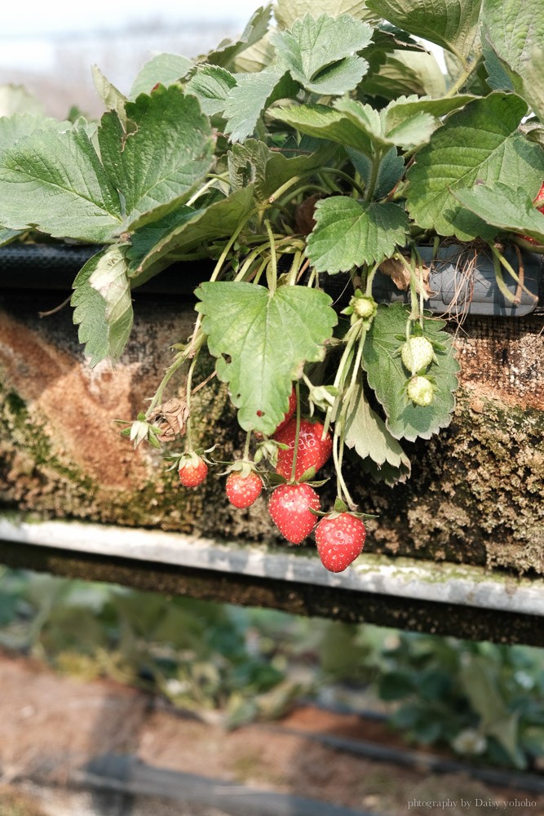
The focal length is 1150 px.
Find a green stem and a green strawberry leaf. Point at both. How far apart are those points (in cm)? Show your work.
Green stem: at (342, 373), depth ≈ 63.9 cm
Green strawberry leaf: at (263, 343), depth ≈ 61.5 cm
Difference across the image ≈ 4.6 cm
Depth difference = 63.9 - 61.5 = 2.4 cm
Straight-line distance = √(difference across the image² + depth difference²) = √(4.6² + 2.4²) = 5.2 cm
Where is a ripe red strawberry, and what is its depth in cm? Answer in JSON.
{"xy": [294, 511], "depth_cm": 63.1}
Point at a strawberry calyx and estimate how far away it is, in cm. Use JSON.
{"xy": [342, 511], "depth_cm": 63.1}
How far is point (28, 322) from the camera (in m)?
0.81
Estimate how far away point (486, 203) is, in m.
0.62
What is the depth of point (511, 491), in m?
0.69
